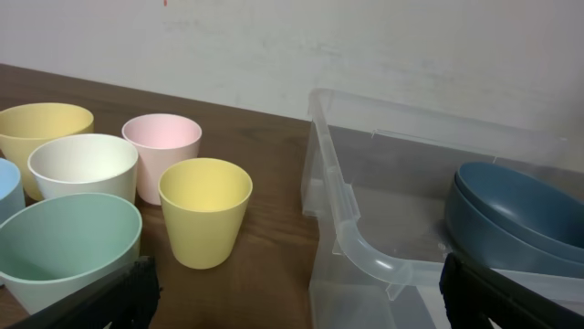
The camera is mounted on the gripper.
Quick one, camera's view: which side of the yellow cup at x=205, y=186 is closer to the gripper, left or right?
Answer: right
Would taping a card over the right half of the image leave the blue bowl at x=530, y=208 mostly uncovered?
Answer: no
